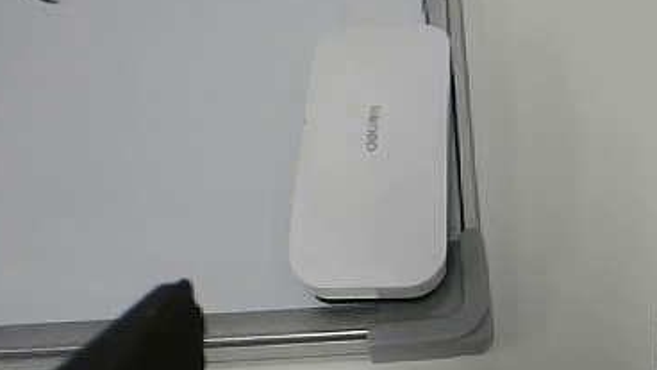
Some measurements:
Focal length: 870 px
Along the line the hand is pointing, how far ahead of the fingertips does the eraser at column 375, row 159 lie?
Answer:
Approx. 22.0 centimetres.
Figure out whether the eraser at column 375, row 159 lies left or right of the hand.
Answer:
My answer: left.
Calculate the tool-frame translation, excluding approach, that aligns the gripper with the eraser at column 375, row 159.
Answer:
Move the gripper 1.7 centimetres to the left and 7.3 centimetres down.
